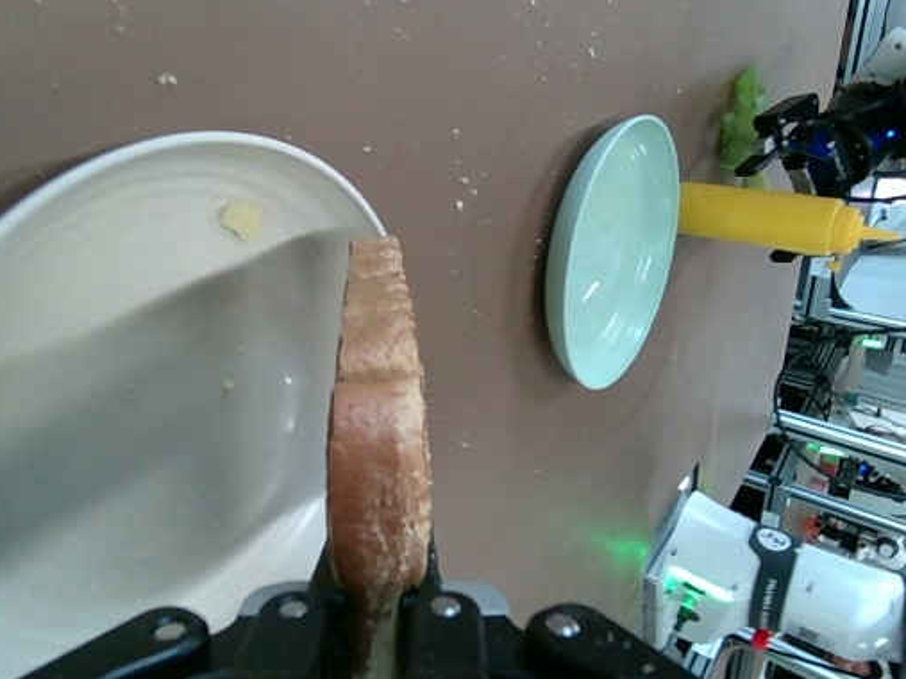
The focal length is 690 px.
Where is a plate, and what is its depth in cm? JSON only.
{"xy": [617, 222], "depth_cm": 52.3}
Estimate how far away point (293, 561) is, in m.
0.292
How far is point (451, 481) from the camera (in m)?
0.417
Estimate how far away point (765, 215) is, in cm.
56.8
